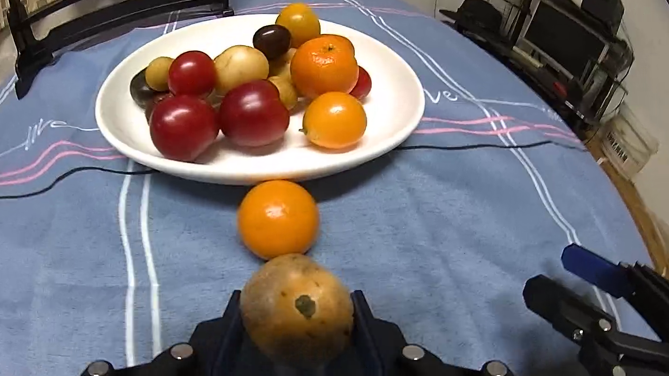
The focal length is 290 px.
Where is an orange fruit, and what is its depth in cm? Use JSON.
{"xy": [277, 219], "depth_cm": 12.0}
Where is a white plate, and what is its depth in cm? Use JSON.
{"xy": [395, 80], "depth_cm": 21.6}
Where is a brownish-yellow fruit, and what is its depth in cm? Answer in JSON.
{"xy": [297, 311], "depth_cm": 9.9}
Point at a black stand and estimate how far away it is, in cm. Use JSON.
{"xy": [125, 10], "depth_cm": 29.4}
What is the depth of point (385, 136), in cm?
16.6
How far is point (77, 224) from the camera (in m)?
0.139
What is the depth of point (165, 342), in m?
0.113
